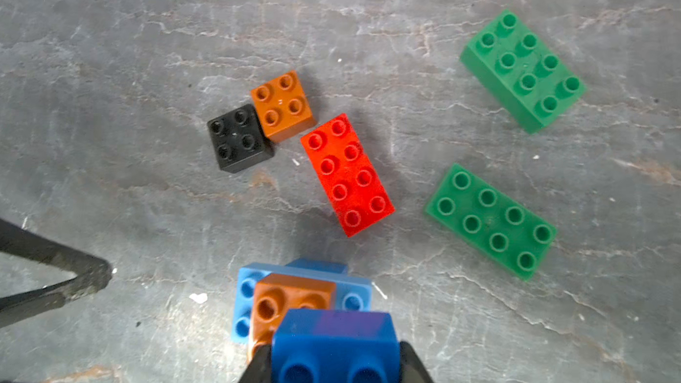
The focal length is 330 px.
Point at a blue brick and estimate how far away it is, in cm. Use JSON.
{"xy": [336, 350], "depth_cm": 8.1}
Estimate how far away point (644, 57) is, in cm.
20.1
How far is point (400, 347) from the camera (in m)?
0.088
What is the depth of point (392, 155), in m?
0.213
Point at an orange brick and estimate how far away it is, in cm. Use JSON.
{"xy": [280, 103], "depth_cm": 20.7}
